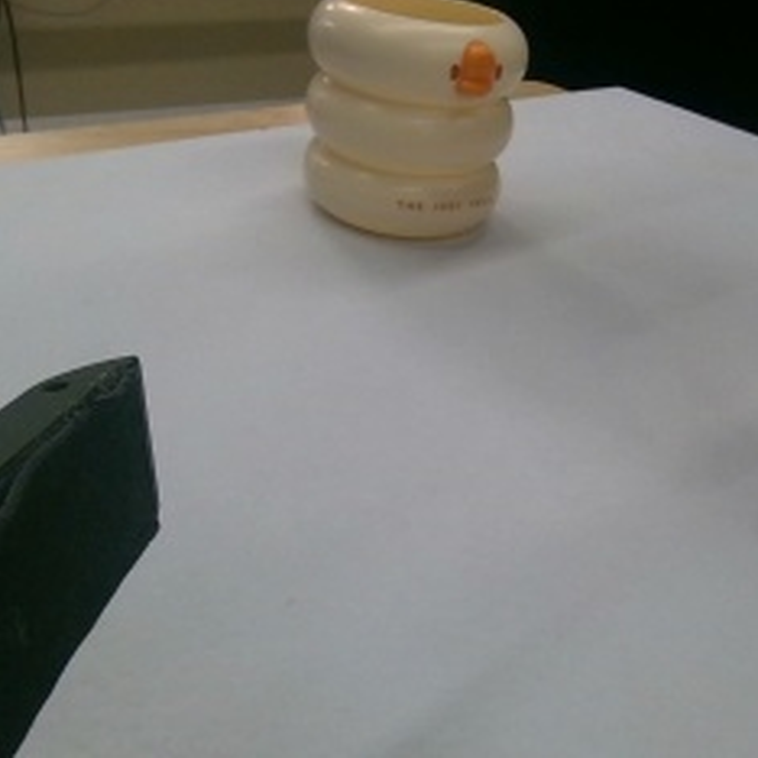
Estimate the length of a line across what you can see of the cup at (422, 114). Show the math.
True size: about 9.7 cm
Endpoints: (305, 109), (509, 118)
Apparent size = sqrt((509 - 305)^2 + (118 - 109)^2) = 204 px
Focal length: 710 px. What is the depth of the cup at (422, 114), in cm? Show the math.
Depth = focal length * true size / apparent size = 710 * 9.7 / 204 = 33.8 cm
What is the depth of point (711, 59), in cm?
79.7
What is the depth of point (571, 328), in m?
0.304
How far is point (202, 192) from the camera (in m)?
0.368
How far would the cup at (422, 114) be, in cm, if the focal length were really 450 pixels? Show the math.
Depth = focal length * true size / apparent size = 450 * 9.7 / 204 = 21.4 cm
